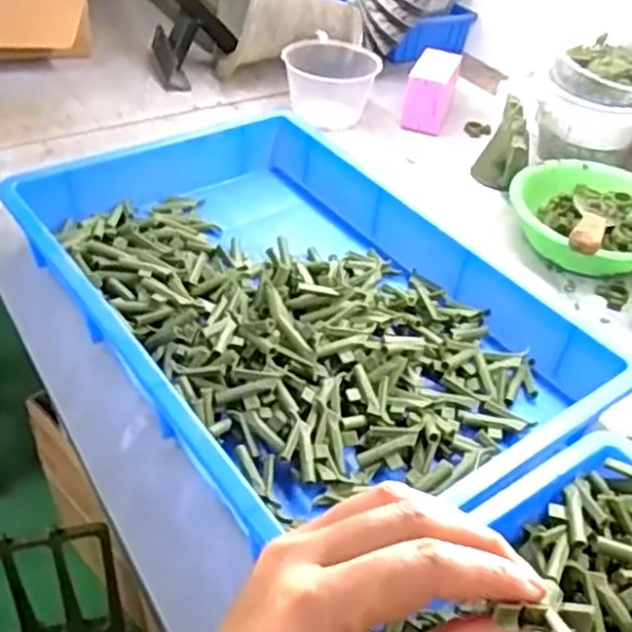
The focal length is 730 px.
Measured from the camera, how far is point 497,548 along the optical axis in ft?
0.853

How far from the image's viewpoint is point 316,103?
107.2cm

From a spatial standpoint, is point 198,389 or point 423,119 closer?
point 198,389

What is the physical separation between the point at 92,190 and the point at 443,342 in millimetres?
421

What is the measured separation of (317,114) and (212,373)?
22.60 inches

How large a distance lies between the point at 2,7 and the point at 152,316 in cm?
67.7

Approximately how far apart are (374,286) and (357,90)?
1.394ft

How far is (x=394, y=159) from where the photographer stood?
102.7 cm

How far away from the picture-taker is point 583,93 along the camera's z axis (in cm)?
94.8

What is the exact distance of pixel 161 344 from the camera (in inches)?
26.74

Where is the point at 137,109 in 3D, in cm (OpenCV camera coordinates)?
(-26.2, -30.3, 107.4)

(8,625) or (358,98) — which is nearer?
(358,98)

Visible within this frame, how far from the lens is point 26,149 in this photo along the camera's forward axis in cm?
96.4

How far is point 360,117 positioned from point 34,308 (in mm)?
583

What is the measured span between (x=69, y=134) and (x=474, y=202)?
56.1 centimetres

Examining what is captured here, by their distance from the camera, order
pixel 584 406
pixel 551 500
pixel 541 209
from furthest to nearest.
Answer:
pixel 541 209, pixel 584 406, pixel 551 500

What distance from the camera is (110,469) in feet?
1.944

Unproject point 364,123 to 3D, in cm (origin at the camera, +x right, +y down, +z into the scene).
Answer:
(7.3, -28.9, 109.5)

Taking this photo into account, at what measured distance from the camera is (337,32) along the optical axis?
1.146m

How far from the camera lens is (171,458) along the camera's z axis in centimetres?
61.1

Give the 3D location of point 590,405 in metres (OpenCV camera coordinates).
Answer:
(0.224, 0.073, 0.592)

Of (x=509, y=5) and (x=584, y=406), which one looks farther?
(x=509, y=5)

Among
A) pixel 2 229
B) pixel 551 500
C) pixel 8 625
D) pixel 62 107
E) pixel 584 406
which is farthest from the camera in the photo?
pixel 8 625
